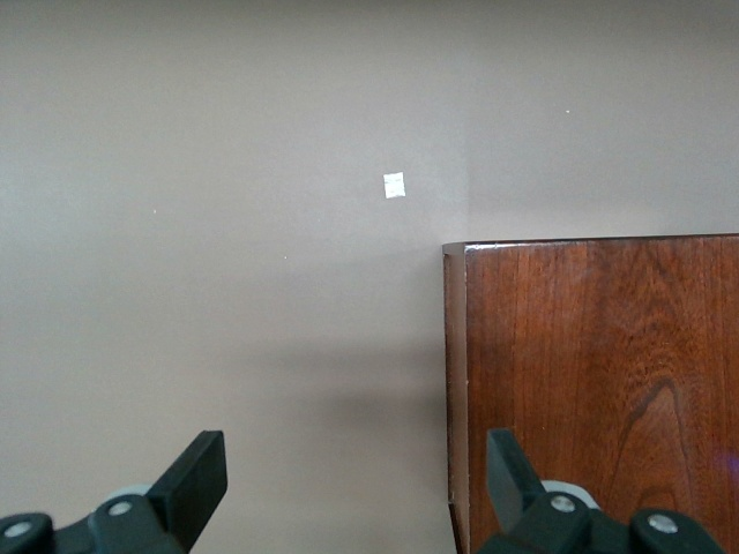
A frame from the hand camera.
### At what distance from the camera does pixel [346, 352] appear, in centimeters?
57.5 centimeters

### What distance separates pixel [194, 50] from pixel [644, 167], in centimeters?
57.6 centimeters

### From where this photo was taken, how far away is pixel [76, 124], in centimeters?
57.6 centimeters

### what depth is pixel [644, 167] at
Measure in centimeters.
53.9 centimeters

### Pick the farther one: pixel [562, 365] or pixel [373, 334].
pixel [373, 334]

### Depth of pixel [545, 29] from the viewer, in centimeters?
53.3 centimeters

### Give me the direct distance from pixel [346, 352] to pixel [545, 29]. Measure in centimeters.
46.4 centimeters

### Distance of pixel [373, 334] relative to pixel [562, 365], in centimeters?
26.5 centimeters

